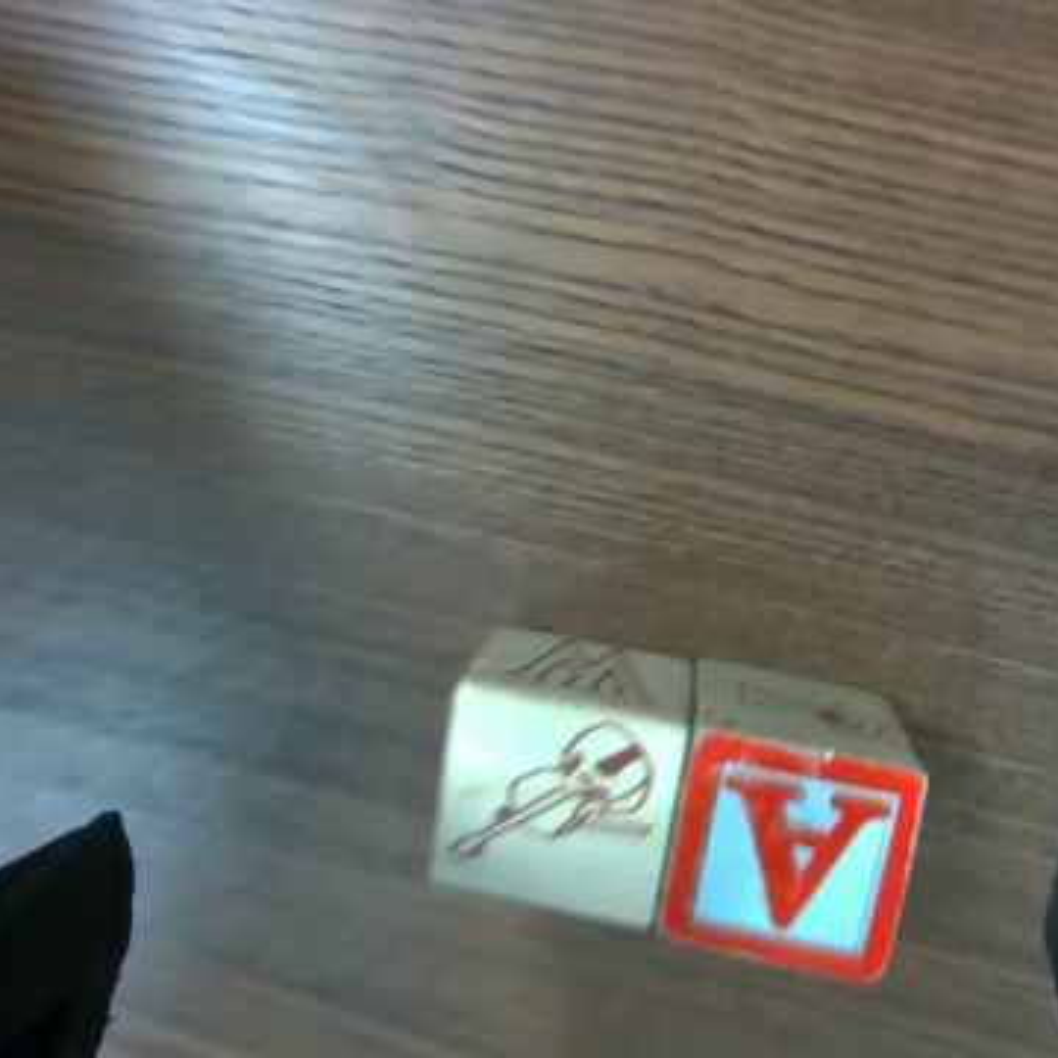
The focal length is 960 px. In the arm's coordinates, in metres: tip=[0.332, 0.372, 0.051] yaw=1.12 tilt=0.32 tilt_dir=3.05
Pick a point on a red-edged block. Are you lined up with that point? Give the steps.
Red-edged block: pixel (797, 818)
Spot straight below the gripper: (617, 760)
Error right in the image ≈ 0.023 m
Error up in the image ≈ -0.007 m
Image right, in the arm's axes = (cos(yaw), sin(yaw)) = (cos(1.12), sin(1.12)) = (0.436, 0.900)
Image up, in the arm's axes = (-sin(yaw), cos(yaw)) = (-0.900, 0.436)
Move = error right × image right + error up × image up = 0.023 × (0.436, 0.900) + (-0.007) × (-0.900, 0.436) = (0.016, 0.018) m
New position = tip + move = (0.332, 0.372) + (0.016, 0.018) = (0.348, 0.390) m
Length of the move = √(0.016² + 0.018²) = 0.024 m
Lined up (within 0.02 m)? 0.024 ≥ 0.02, so no
